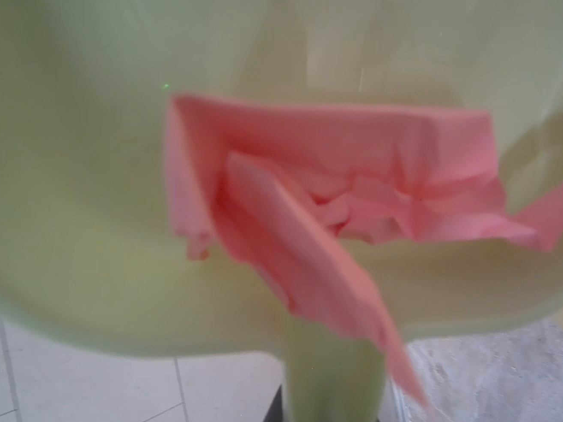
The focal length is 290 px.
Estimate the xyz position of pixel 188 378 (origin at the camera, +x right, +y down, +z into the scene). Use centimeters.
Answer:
(-10.8, 18.6, 34.4)

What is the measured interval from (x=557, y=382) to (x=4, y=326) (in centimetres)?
53.8

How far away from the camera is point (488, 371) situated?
312 mm

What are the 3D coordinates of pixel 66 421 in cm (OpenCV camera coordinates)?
(-20.2, 18.9, 28.6)

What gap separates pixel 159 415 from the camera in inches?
12.69

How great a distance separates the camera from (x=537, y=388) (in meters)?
0.271

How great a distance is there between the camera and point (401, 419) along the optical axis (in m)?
0.429

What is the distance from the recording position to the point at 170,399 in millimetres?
331

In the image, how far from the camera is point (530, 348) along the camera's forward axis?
0.900ft

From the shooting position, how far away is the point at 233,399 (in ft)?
1.186

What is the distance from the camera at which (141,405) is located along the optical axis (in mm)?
317

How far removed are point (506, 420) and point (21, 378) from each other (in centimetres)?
51.0

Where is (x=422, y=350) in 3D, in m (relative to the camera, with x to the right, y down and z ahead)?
(0.207, 0.193, 0.387)

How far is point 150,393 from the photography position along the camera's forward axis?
1.058 ft

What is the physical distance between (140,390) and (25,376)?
0.098m
